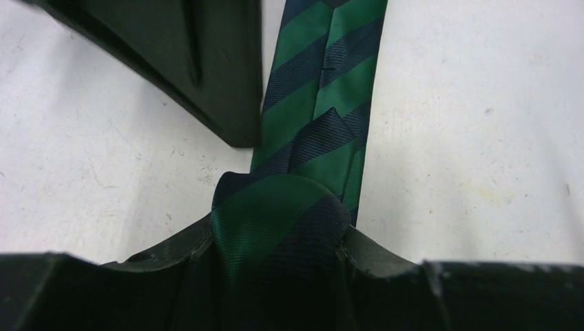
camera to point <111, 39> distance pls
A rough figure will do. Tell me briefly.
Point <111, 39> is at a depth of 0.09 metres.

Could you tell me how far apart point <401, 97> and point <18, 165> really are? A rough figure will do. Tell me briefly.
Point <401, 97> and point <18, 165> are 0.23 metres apart.

How far away from the viewer does point <536, 18> sit? A rough figure will do. Tell me briefly.
From the viewpoint of this photo, point <536, 18> is 0.20 metres away.

I'm wondering how far point <111, 39> is from point <525, 27>. A rough figure will do. Tell me briefly.
Going straight from point <525, 27> to point <111, 39> covers 0.24 metres.

Tell me the distance from the viewpoint to point <401, 97>. A rough figure will do. Tell me briefly.
Seen from the camera, point <401, 97> lies at a depth of 0.18 metres.

